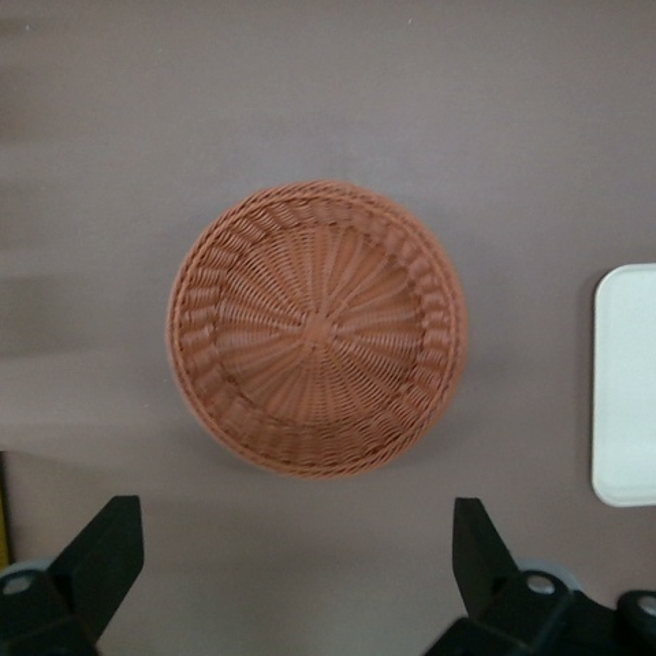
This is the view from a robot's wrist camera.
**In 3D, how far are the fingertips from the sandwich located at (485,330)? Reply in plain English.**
I can't find the sandwich in this picture.

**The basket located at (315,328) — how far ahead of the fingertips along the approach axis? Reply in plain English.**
The approach depth from the fingertips to the basket located at (315,328) is about 398 mm.

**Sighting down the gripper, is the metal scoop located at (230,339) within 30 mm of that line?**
No metal scoop in view, so I can't say.

